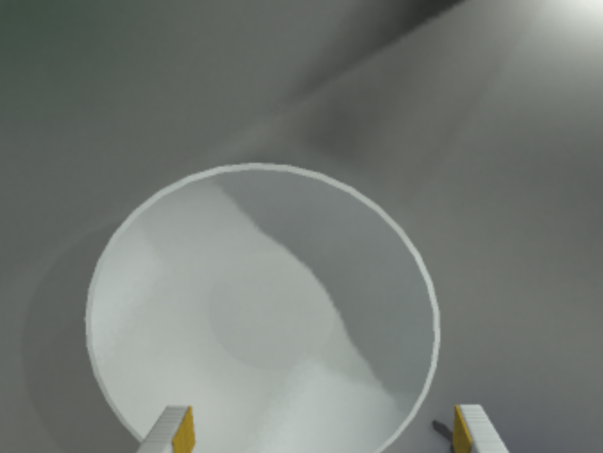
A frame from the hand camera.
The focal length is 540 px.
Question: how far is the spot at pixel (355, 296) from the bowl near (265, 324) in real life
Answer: It's about 2.4 inches.

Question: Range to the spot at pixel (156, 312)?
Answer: The camera is 12.9 inches from the spot at pixel (156, 312).

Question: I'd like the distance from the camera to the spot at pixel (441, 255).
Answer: It's 13.1 inches away.

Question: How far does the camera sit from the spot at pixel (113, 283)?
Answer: Its depth is about 11.9 inches.

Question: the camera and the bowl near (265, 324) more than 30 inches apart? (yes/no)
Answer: No.

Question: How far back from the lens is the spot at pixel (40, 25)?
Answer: Around 12.4 inches.

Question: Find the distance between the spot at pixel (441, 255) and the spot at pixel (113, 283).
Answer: Approximately 7.6 inches.

